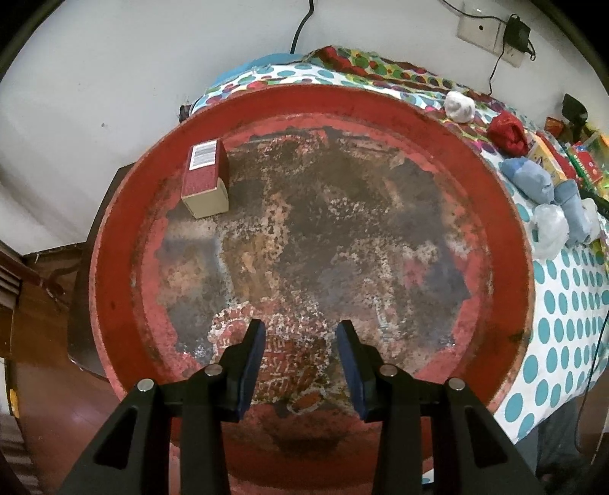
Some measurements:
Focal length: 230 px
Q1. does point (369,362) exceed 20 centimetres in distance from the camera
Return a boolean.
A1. false

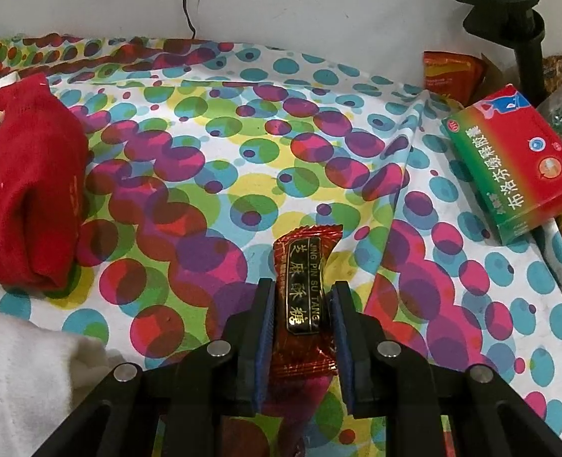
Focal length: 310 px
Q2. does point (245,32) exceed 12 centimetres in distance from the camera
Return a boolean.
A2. true

